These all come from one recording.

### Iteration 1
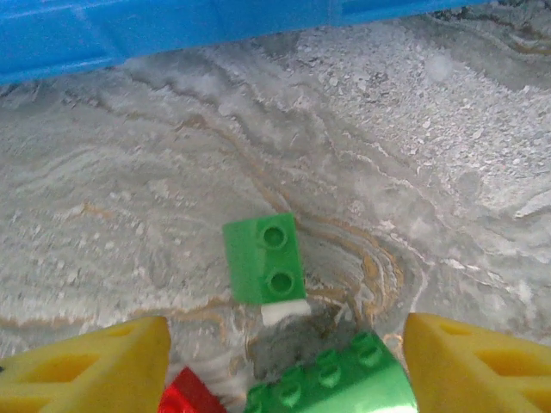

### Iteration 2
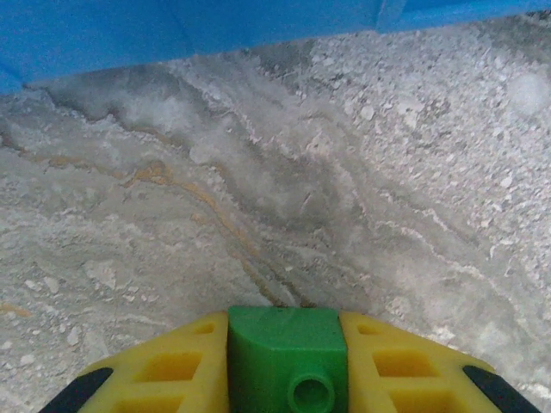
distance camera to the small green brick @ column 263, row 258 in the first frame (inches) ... 4.7
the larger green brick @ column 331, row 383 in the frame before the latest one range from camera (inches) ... 4.7
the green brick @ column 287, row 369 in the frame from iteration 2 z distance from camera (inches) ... 2.8
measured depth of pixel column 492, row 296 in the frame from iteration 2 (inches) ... 3.9
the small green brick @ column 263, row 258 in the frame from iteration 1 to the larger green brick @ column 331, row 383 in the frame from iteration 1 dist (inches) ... 2.0
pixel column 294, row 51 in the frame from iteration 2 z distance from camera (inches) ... 3.9
